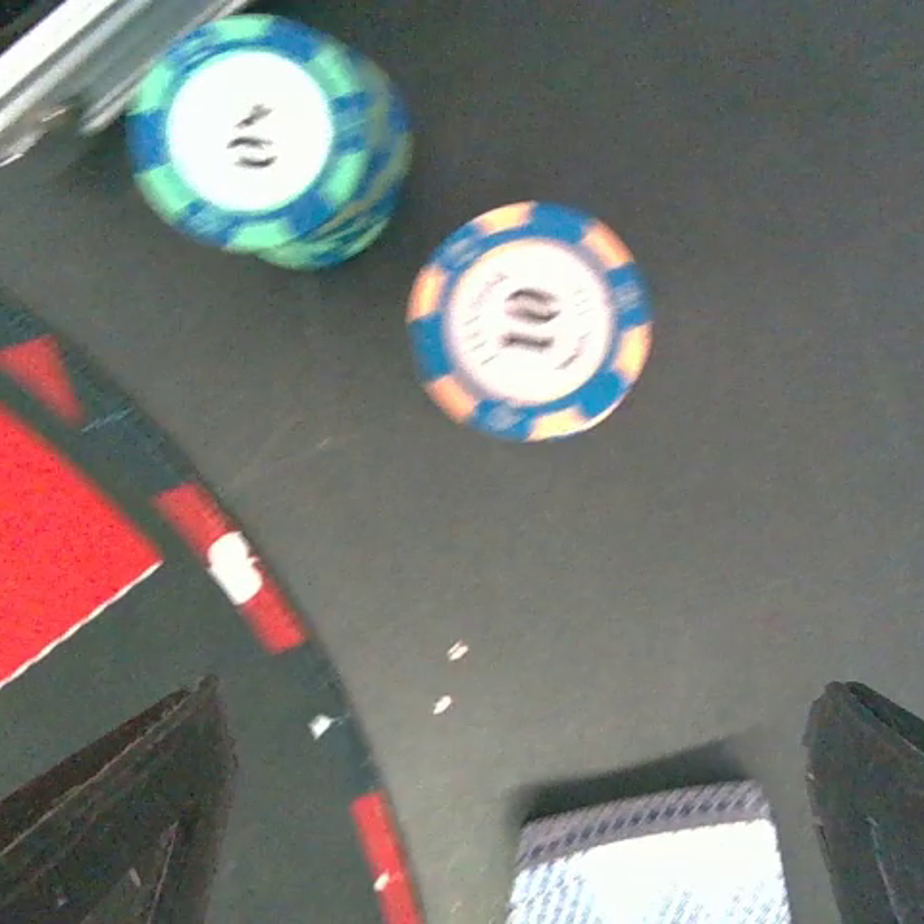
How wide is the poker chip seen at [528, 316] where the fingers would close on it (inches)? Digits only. 1.6
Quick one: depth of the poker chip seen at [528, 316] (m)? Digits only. 0.129
